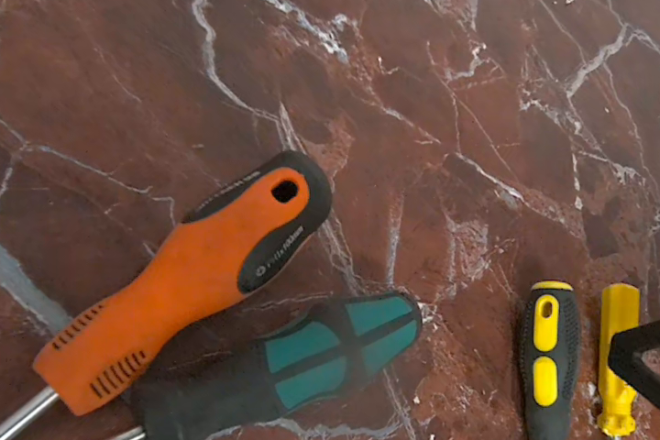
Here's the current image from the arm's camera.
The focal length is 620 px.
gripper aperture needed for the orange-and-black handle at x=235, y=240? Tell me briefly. 2.3 centimetres or so.
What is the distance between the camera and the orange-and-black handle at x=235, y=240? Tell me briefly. Close to 18.1 centimetres.
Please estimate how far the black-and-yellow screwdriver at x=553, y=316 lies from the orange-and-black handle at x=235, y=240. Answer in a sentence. They're about 14.2 centimetres apart.
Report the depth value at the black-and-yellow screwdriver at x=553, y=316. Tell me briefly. Looks like 26.2 centimetres.
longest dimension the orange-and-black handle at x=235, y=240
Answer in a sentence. It comes to about 9.6 centimetres.
